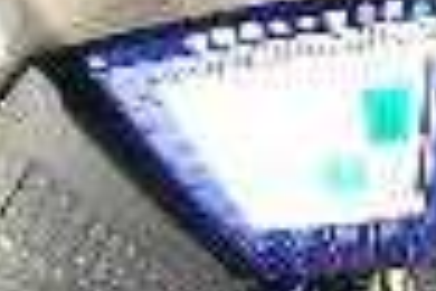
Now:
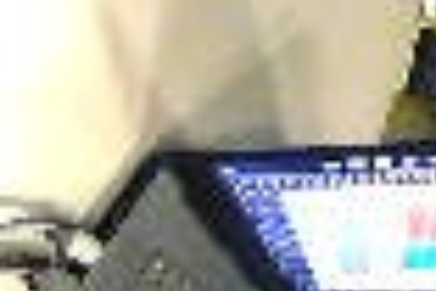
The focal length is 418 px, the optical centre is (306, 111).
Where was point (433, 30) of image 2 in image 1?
out of view
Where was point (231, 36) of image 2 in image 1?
out of view
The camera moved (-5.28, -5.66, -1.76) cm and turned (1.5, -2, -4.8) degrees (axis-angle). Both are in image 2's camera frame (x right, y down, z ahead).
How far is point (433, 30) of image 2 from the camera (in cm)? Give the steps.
Same point in image 1: out of view, so can't triangulate
Depth ≈ 193.6 cm
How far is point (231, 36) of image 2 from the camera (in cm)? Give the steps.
Same point in image 1: out of view, so can't triangulate
Depth ≈ 26.2 cm
